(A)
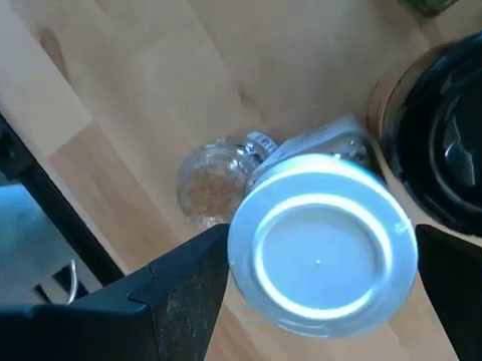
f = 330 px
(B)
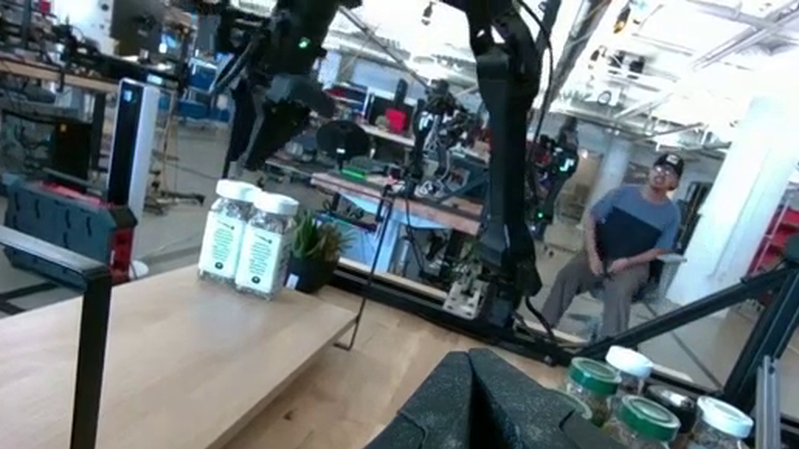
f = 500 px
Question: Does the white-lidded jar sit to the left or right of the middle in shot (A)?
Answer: right

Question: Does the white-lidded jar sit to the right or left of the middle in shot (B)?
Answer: left

